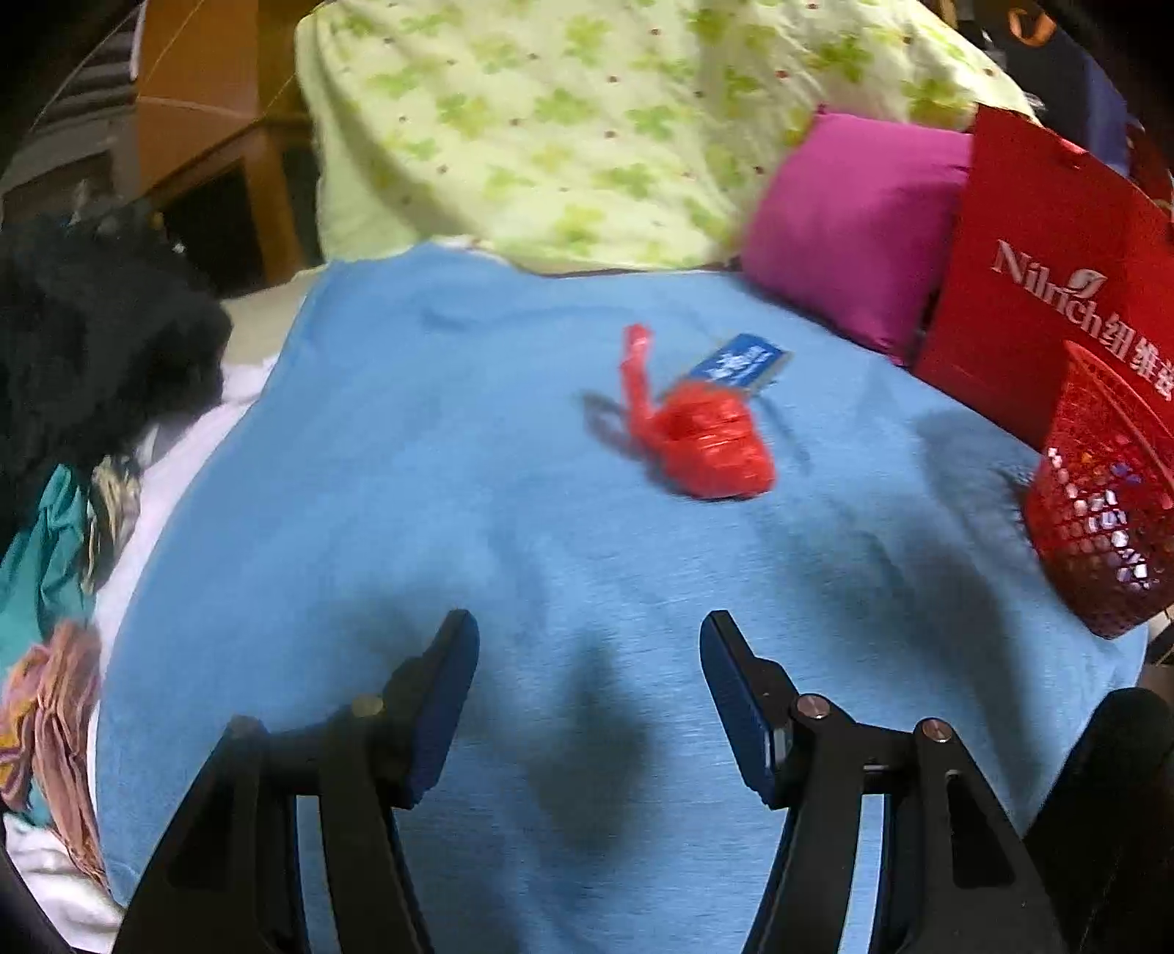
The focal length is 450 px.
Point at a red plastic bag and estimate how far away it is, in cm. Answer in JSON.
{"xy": [706, 445], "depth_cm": 23.4}
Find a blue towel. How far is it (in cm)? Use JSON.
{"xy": [430, 452], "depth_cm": 31.2}
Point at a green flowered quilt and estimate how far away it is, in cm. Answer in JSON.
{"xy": [569, 133], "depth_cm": 68.7}
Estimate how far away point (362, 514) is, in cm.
26.8
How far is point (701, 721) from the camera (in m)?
0.17
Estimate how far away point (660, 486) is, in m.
0.27
